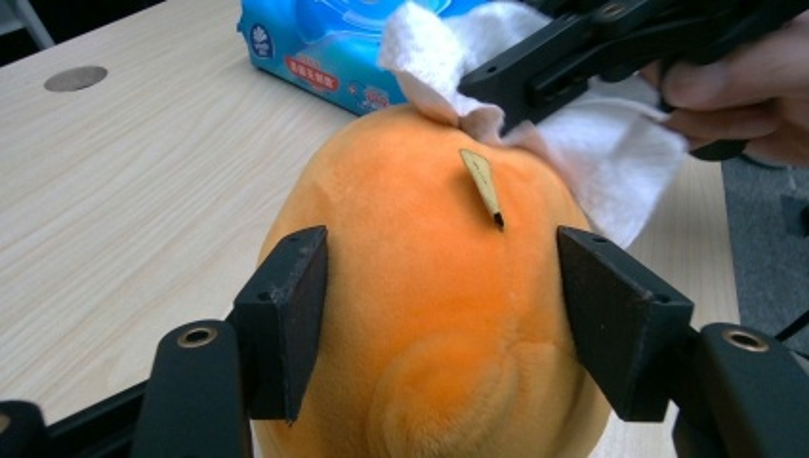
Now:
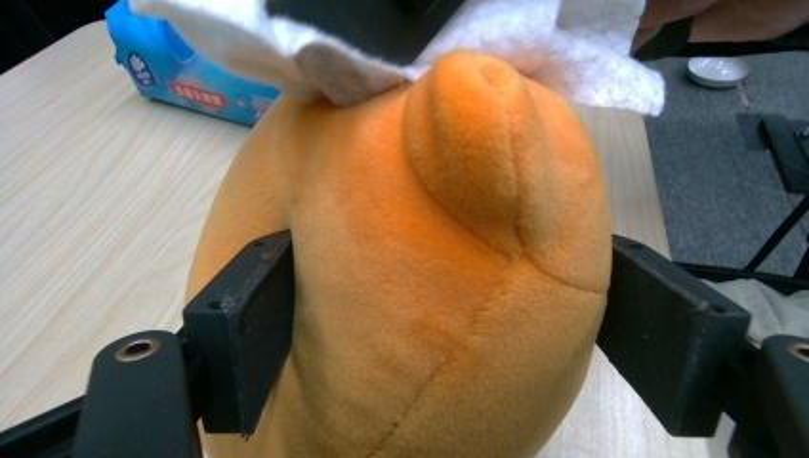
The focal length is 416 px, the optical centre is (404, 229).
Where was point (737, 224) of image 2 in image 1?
[763, 303]
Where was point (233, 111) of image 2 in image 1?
[341, 95]
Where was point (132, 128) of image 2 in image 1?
[240, 91]
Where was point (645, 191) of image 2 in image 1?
[717, 246]
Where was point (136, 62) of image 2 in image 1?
[259, 33]
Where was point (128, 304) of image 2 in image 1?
[233, 247]
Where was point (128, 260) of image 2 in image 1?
[234, 208]
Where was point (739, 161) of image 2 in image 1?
[776, 242]
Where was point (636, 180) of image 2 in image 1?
[709, 234]
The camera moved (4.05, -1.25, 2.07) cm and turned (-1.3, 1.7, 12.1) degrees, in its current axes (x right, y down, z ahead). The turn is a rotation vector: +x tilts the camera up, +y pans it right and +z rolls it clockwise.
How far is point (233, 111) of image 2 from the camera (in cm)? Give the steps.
In image 1: (341, 95)
Lens distortion: small
Without the rotation = (341, 95) rotated by (1.3, -1.7, -12.1) degrees = (300, 102)
Shift in x = 300 − 233 = 67 px
Pixels from centre = 300 − 404 = -104 px
Depth = (focal length × move right − pixels from centre × move ahead) ÷ shift = (416 × 4.05 − (-104) × 2.07) ÷ 67 = (1684.8 − (-215.28)) ÷ 67 = 1900.08 ÷ 67 = 28.4 cm
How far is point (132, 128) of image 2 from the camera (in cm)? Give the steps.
In image 1: (240, 91)
Lens distortion: small
Without the rotation = (240, 91) rotated by (1.3, -1.7, -12.1) degrees = (197, 118)
Shift in x = 197 − 132 = 65 px
Pixels from centre = 197 − 404 = -207 px
Depth = (focal length × move right − pixels from centre × move ahead) ÷ shift = (416 × 4.05 − (-207) × 2.07) ÷ 65 = (1684.8 − (-428.49)) ÷ 65 = 2113.29 ÷ 65 = 32.5 cm
